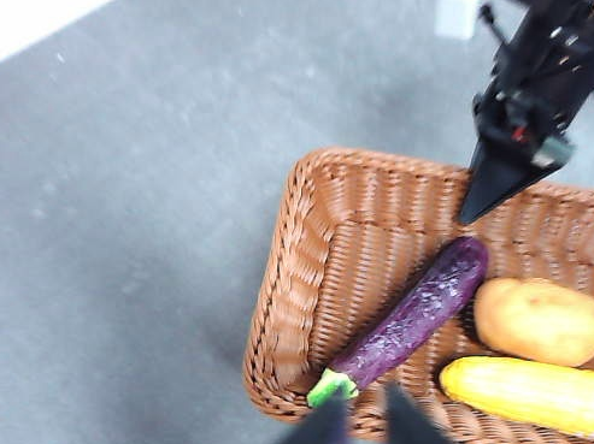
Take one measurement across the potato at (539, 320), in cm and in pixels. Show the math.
Actual size ≈ 6.2 cm
Opposite edges: (531, 359), (548, 280)
Apparent size = √((548 − 531)² + (359 − 280)²) = 81 px
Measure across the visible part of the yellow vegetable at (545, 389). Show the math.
Actual size ≈ 4.1 cm
Opposite edges: (538, 424), (550, 365)
Apparent size = √((550 − 538)² + (424 − 365)²) = 60 px
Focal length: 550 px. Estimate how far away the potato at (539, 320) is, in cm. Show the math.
Depth = focal length × actual size ÷ apparent size = 550 × 6.2 ÷ 81 = 42.1 cm
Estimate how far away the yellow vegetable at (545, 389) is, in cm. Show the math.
Depth = focal length × actual size ÷ apparent size = 550 × 4.1 ÷ 60 = 37.6 cm
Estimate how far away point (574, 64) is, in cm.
33.3
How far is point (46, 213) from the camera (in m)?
0.55
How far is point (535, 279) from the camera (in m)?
0.42
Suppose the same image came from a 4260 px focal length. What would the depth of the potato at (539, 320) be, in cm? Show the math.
Depth = focal length × actual size ÷ apparent size = 4260 × 6.2 ÷ 81 = 326.1 cm
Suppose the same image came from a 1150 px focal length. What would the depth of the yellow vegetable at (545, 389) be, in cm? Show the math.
Depth = focal length × actual size ÷ apparent size = 1150 × 4.1 ÷ 60 = 78.6 cm
